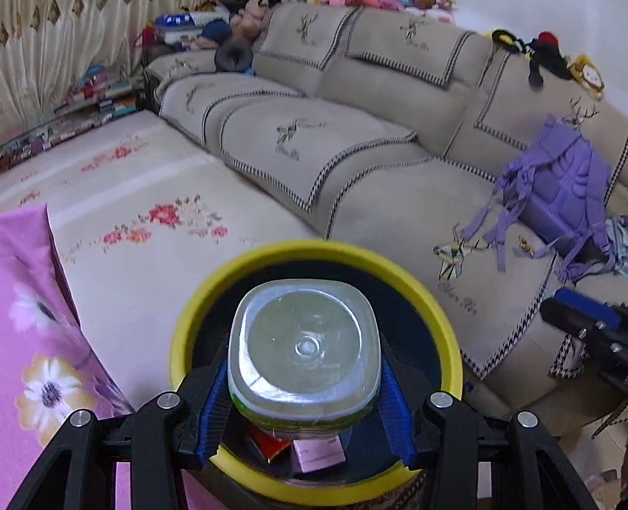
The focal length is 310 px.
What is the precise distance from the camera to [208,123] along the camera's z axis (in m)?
1.202

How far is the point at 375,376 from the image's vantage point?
9.3cm

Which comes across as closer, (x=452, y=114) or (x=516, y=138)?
(x=516, y=138)

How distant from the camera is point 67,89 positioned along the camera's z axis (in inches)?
59.54

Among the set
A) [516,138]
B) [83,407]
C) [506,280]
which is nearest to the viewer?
[83,407]

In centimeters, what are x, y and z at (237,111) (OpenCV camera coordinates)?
(-30.1, -57.7, 110.9)

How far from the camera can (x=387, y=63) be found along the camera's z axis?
1124 mm

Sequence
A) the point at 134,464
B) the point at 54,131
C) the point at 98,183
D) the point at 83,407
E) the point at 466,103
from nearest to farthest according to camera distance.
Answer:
the point at 134,464
the point at 83,407
the point at 466,103
the point at 98,183
the point at 54,131

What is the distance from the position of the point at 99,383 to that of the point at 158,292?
690 millimetres

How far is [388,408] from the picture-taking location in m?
0.085

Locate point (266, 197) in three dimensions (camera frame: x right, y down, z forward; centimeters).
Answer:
(-17.7, -21.6, 113.3)

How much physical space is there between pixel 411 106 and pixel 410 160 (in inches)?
12.54

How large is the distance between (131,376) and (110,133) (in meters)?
1.633

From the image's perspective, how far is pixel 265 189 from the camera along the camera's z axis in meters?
1.110

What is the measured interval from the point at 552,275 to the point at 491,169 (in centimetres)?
50.0

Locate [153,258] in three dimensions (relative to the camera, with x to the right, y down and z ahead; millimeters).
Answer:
(-496, 9, 858)

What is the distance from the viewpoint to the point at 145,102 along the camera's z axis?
69.75 inches

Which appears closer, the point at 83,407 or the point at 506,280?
the point at 83,407

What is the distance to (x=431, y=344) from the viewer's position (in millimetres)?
255

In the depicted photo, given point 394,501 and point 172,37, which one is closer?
point 394,501

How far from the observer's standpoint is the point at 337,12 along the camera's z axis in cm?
124.2

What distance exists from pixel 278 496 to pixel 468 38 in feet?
4.706

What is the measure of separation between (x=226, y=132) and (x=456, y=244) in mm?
942
